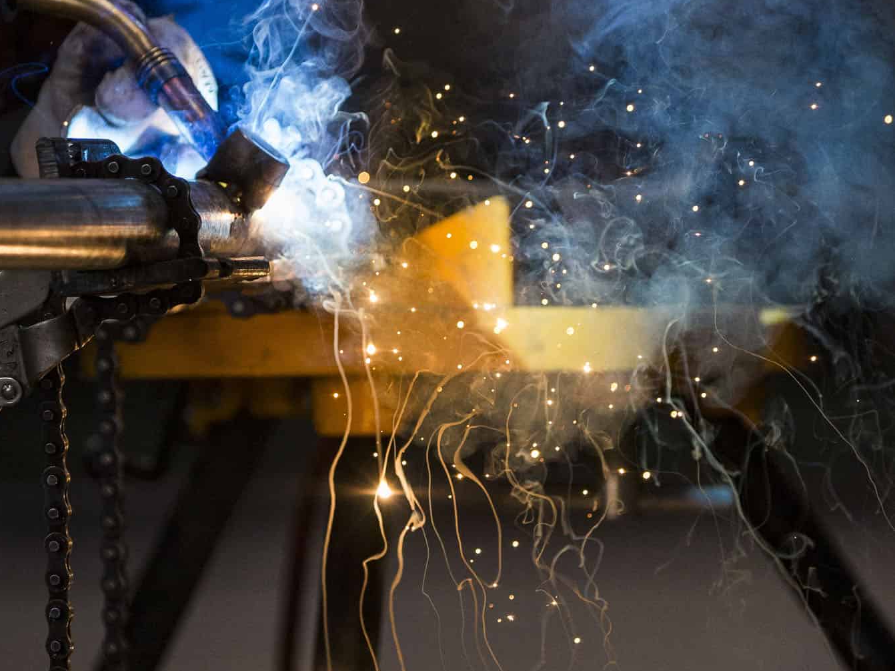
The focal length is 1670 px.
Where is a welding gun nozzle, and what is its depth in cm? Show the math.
Pixel: (179, 95)
Edge pixels: (144, 55), (219, 144)
Apparent size = sqrt((219 - 144)^2 + (144 - 55)^2) = 116 px
Physical size ≈ 5.5 cm
Distance = focal length * physical size / apparent size = 1670 * 5.5 / 116 = 79.2 cm
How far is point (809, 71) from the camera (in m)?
0.911
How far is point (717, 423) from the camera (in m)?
0.947
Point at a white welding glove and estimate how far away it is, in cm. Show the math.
Pixel: (105, 92)
Edge pixels: (12, 142), (197, 49)
Apparent size = sqrt((197 - 12)^2 + (142 - 49)^2) = 207 px
Physical size ≈ 11.5 cm
Distance = focal length * physical size / apparent size = 1670 * 11.5 / 207 = 92.8 cm
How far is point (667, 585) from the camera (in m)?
0.949
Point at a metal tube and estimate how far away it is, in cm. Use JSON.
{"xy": [135, 47], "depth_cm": 80.9}
